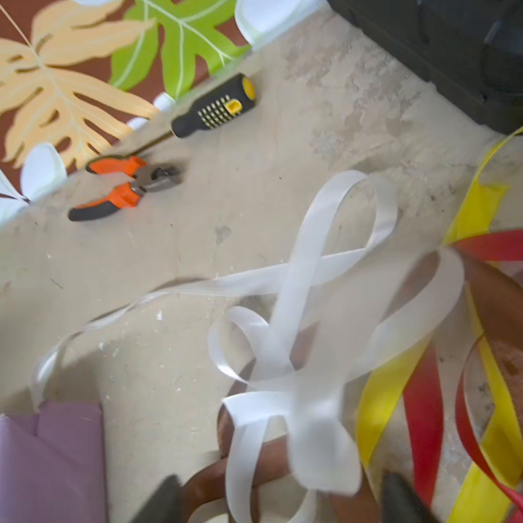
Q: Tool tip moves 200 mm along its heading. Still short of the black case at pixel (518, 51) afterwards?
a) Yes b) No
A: b
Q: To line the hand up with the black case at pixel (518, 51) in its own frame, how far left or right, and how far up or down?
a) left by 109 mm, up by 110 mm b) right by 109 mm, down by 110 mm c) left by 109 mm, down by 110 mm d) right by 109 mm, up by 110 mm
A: d
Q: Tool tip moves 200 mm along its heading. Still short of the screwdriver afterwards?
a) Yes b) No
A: a
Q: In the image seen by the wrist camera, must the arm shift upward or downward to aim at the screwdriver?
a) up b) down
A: a
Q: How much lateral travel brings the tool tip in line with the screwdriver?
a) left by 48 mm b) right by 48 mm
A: a
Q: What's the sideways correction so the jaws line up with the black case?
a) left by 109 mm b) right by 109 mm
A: b
